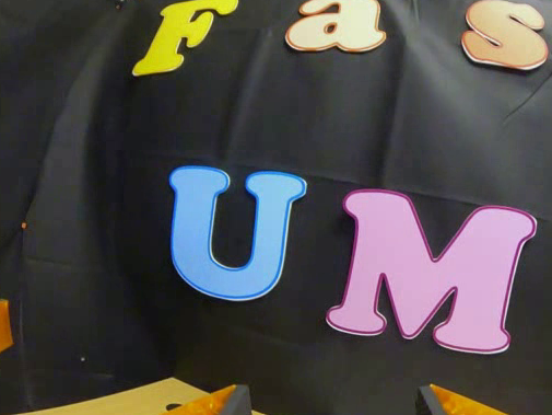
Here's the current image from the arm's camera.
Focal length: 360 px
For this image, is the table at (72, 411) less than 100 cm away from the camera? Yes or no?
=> yes
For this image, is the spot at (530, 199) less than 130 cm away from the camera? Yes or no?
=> yes
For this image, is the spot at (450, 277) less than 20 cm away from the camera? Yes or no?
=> no
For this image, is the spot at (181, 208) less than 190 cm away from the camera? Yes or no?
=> yes
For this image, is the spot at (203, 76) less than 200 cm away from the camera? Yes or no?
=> yes
